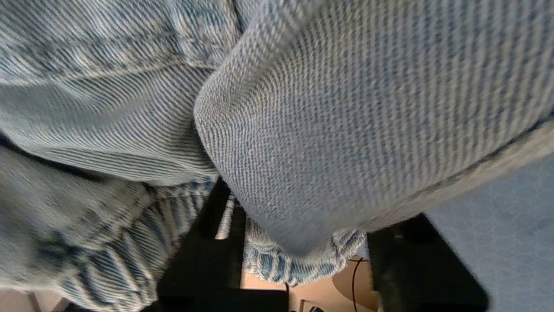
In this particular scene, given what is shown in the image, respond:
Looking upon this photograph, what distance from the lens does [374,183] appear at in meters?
0.08

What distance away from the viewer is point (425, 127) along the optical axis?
6.6cm

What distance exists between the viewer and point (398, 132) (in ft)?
0.23

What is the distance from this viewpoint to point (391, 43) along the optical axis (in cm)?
6.2

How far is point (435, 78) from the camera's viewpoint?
0.06 meters

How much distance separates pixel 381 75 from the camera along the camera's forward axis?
2.57 inches

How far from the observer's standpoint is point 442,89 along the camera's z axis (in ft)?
0.20
